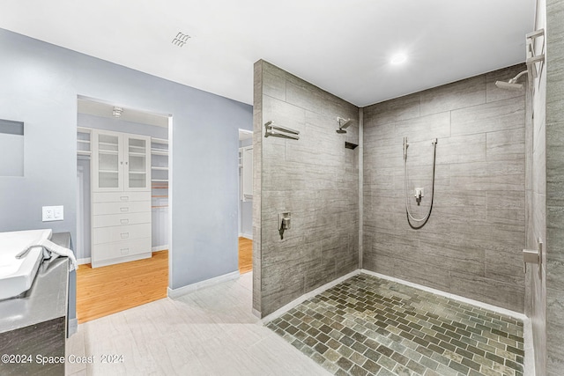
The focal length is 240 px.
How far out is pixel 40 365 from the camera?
0.71 meters

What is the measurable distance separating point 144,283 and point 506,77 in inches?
188

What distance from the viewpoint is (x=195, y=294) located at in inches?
113

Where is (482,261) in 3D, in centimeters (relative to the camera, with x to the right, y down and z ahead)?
(211, 78, 255)

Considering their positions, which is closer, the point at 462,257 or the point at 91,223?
the point at 462,257

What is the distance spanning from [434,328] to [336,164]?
199 cm

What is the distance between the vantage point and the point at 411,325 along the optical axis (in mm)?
2207

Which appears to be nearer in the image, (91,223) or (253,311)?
(253,311)

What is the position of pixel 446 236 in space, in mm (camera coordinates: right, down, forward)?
(1894, 559, 2791)

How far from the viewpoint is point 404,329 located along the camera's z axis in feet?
7.02

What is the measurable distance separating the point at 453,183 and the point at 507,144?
0.59 m

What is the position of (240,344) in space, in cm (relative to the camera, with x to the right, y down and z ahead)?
(-34, 128, 197)

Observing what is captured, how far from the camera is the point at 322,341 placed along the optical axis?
2.00m

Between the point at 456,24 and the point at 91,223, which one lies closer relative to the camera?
the point at 456,24

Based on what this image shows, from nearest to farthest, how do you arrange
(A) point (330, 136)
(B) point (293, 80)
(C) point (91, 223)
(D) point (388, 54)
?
1. (D) point (388, 54)
2. (B) point (293, 80)
3. (A) point (330, 136)
4. (C) point (91, 223)

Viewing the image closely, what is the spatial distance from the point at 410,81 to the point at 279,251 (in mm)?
2390

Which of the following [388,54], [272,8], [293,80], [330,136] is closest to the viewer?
[272,8]

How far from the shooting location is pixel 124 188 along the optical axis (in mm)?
4172

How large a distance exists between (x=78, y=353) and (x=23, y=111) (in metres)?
1.94

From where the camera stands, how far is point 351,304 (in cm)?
261

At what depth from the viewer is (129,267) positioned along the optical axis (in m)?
3.90

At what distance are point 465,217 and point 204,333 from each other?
291cm

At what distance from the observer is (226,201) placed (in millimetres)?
3311
